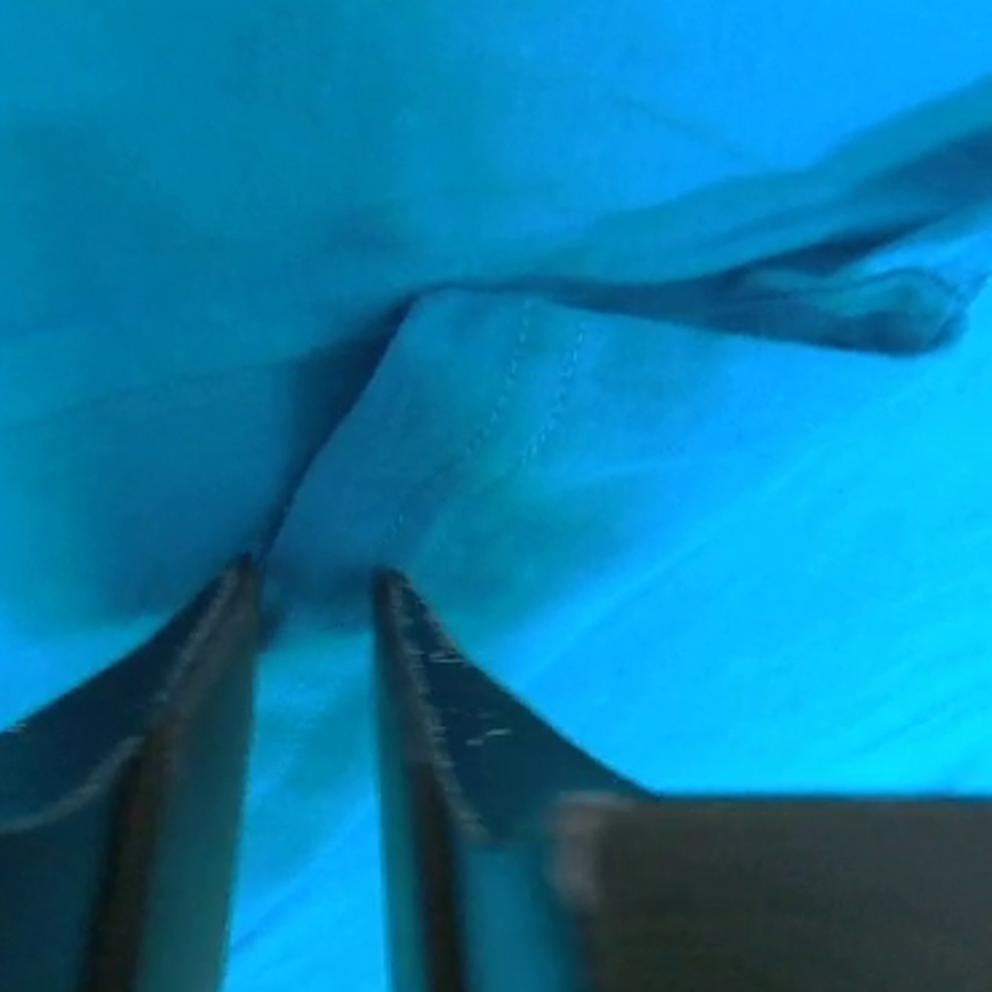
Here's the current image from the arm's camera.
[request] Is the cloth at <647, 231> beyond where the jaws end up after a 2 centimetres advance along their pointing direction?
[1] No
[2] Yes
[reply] 2
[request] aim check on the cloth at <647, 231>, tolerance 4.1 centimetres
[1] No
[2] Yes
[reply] 1
